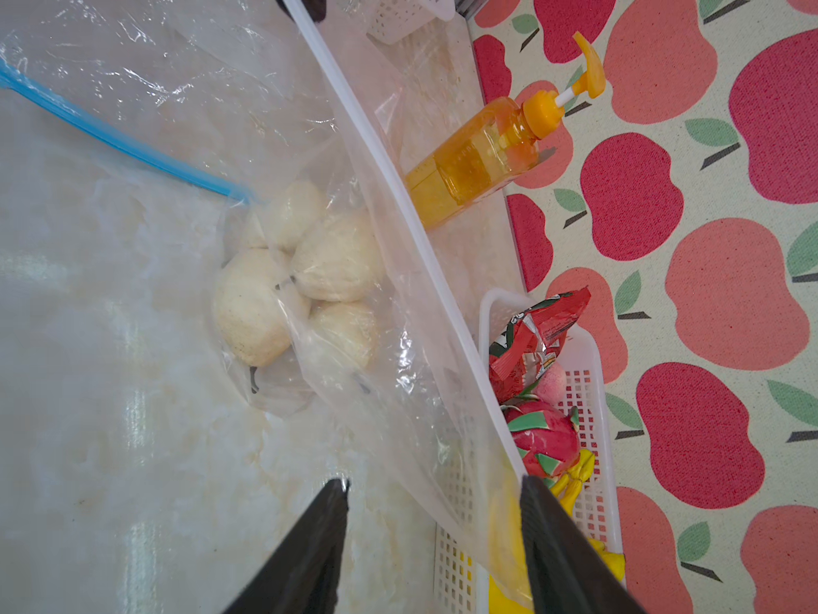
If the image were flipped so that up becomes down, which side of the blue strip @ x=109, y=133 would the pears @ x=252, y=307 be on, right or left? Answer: Right
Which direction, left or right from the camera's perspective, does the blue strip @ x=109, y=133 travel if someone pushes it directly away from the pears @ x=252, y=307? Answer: Left
